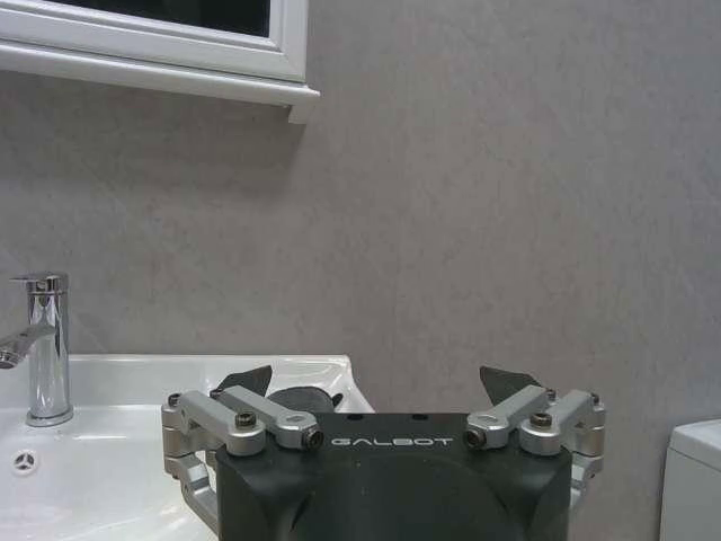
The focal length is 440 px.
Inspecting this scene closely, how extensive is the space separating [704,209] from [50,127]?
1.166 metres

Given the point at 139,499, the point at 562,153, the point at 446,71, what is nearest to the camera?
the point at 139,499

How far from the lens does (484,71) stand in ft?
2.453

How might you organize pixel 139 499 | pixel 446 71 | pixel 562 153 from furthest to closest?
pixel 562 153 > pixel 446 71 > pixel 139 499

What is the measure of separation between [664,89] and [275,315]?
85.1 cm

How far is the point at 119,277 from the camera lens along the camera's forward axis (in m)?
0.628

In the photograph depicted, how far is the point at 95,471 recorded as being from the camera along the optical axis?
20.13 inches

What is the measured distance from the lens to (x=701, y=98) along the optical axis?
2.816 ft

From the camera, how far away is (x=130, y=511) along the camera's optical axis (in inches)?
19.69

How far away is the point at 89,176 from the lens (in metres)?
0.610

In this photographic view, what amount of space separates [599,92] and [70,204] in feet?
2.979

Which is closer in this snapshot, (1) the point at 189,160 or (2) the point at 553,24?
(1) the point at 189,160

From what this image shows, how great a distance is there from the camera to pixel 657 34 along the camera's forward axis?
2.705ft

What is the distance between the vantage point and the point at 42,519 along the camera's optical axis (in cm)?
48.6

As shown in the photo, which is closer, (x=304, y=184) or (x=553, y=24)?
(x=304, y=184)

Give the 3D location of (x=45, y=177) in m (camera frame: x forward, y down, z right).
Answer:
(0.597, -0.135, -0.426)

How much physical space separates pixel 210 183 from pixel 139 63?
181 mm

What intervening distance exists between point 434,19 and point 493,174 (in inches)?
10.82

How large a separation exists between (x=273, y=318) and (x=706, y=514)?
86.5 centimetres

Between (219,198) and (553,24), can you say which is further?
(553,24)

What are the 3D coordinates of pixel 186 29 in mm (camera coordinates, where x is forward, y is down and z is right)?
(530, -300, -206)

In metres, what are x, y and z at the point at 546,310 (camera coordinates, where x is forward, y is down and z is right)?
(0.807, 0.066, 0.355)

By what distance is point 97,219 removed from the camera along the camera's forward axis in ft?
2.021
